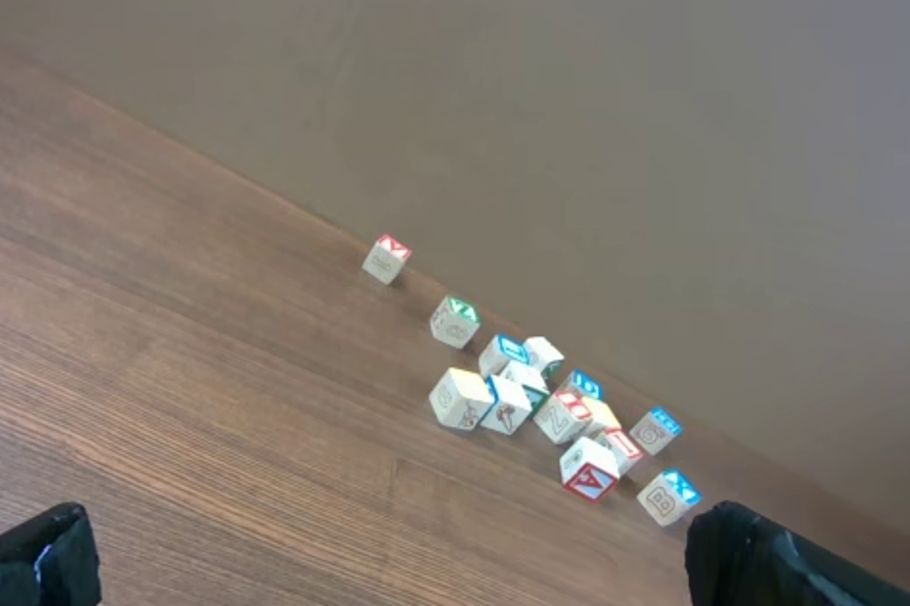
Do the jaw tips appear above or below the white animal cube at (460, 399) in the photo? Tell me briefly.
The jaw tips appear below the white animal cube at (460, 399) in the photo.
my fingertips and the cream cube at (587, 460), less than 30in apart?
yep
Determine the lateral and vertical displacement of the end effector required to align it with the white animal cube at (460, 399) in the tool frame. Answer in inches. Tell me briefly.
The gripper should go 1.6in to the right and 6.8in down.
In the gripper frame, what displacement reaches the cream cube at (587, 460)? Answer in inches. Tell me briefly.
Move the gripper 5.2in to the right, 8.7in down and 11.3in forward.
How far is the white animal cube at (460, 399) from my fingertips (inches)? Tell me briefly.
That's about 13.6in.
